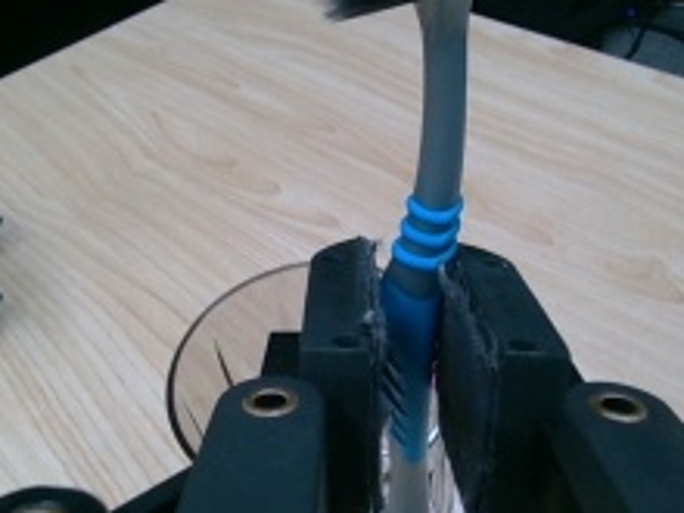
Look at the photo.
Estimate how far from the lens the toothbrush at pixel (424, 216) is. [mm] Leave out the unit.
88

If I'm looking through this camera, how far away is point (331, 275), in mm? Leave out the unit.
96

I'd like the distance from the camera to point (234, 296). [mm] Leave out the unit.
197

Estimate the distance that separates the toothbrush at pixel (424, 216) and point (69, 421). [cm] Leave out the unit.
25.6

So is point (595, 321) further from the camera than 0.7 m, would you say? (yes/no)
No

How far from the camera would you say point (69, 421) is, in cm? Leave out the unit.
29.5

